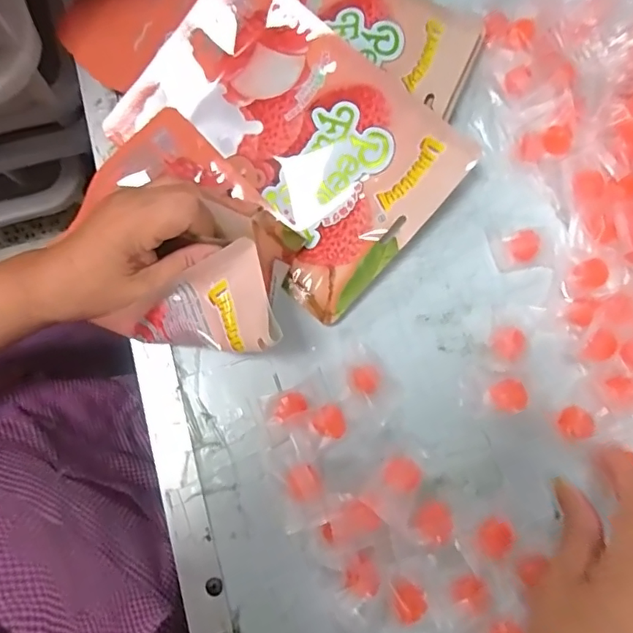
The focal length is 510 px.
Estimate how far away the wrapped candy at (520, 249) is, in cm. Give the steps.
Endpoints: (491, 252), (551, 244)
Physical size ~ 4.1 cm
Size in the image = sqrt((551 - 491)**2 + (252 - 244)**2) = 61 px
Depth = focal length * physical size / size in the image = 510 * 4.1 / 61 = 34.3 cm
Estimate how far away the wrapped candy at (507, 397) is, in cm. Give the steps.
Endpoints: (487, 395), (528, 395)
Physical size ~ 2.6 cm
Size in the image = 528 - 487 = 41 px
Depth = focal length * physical size / size in the image = 510 * 2.6 / 41 = 32.3 cm
